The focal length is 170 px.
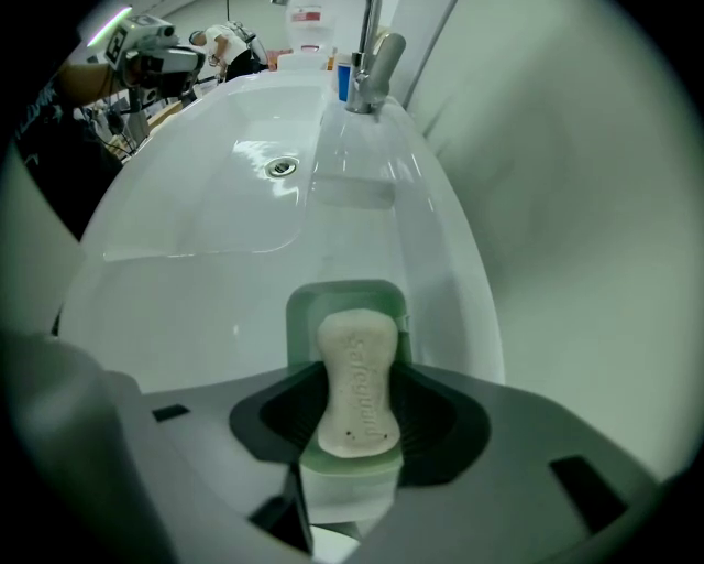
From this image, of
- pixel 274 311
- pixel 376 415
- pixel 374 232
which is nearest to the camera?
pixel 376 415

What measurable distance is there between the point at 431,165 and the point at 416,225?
75mm

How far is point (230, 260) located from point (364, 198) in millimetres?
145

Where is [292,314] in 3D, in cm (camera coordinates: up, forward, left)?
(-2.5, 11.6, 4.6)

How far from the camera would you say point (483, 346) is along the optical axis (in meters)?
0.08

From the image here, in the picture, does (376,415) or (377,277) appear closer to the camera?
(376,415)

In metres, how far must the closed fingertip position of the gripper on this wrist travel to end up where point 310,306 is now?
0.04

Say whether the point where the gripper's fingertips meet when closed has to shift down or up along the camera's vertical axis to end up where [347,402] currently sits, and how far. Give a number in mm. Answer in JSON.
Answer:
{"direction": "down", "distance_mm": 22}

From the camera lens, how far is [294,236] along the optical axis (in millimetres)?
144

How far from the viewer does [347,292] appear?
0.13 meters

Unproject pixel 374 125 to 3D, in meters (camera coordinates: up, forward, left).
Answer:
(0.278, 0.233, -0.036)

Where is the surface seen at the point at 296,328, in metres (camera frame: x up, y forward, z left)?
(-0.035, 0.112, 0.041)

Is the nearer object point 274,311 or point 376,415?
point 376,415

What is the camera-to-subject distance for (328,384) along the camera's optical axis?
9.4cm

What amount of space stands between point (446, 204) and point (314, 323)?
0.14 m

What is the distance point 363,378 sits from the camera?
0.09 m

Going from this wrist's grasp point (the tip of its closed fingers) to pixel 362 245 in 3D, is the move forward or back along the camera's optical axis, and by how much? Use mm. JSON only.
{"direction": "forward", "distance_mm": 38}

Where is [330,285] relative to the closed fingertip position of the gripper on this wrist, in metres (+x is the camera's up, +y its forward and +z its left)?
(0.048, 0.022, 0.012)

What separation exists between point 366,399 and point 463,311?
0.08 metres

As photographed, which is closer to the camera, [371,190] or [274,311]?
[274,311]

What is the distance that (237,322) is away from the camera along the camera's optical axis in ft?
0.35

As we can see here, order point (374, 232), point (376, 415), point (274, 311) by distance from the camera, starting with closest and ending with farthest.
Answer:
1. point (376, 415)
2. point (274, 311)
3. point (374, 232)

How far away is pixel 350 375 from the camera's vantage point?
0.305 ft

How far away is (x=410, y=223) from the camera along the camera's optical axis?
0.14 meters

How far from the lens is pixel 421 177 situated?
0.482 ft

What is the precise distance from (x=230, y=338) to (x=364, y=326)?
3.91 inches

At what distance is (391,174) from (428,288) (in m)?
0.15
